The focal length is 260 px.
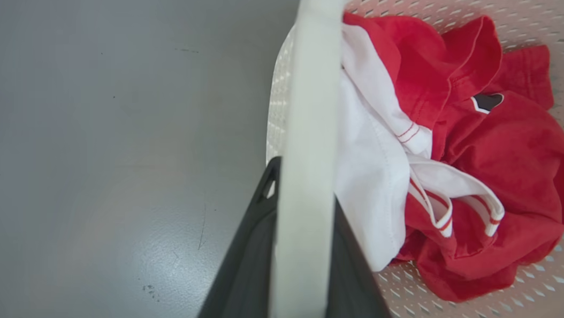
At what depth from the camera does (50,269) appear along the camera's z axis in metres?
0.190

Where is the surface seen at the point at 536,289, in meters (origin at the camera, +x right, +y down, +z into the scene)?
(0.183, 0.094, 0.177)

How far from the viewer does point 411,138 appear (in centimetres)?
14.8

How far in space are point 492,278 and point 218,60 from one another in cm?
24.7

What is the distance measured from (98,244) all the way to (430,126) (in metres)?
0.248

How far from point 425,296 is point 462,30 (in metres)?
0.177

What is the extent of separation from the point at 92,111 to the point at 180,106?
57mm

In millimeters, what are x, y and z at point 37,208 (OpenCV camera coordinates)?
(-172, 35, 178)

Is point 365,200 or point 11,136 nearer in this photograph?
point 365,200

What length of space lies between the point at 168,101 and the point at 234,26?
7.3 cm

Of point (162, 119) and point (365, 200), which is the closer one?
point (365, 200)

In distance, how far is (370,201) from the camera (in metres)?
0.137

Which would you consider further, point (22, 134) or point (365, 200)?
point (22, 134)

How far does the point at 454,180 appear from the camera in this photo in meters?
0.141

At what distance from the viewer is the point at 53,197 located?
0.591 ft

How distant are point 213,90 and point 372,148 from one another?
0.123 metres

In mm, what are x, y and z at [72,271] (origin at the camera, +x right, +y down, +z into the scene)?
(-159, 86, 195)

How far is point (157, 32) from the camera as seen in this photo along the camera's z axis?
0.175 metres

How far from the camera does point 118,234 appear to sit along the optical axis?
20.0 cm

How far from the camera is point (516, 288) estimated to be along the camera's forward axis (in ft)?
0.590

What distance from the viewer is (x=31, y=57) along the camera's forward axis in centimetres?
15.7
